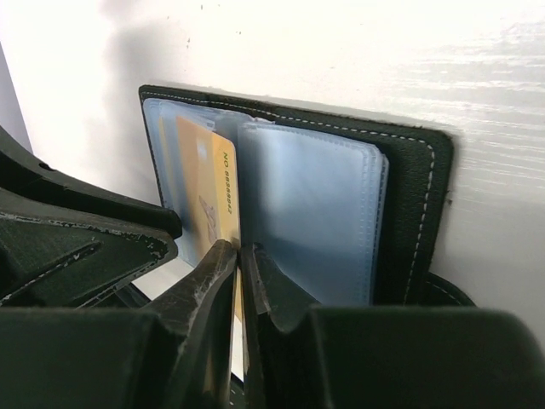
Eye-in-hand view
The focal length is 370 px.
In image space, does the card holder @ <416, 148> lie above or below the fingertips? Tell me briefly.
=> The card holder @ <416, 148> appears above the fingertips in the picture.
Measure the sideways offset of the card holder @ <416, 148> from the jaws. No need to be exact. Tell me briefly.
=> Something like 5 cm to the right.
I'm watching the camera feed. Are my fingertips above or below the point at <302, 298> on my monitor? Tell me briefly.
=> In the picture, the fingertips are above the point at <302, 298>.
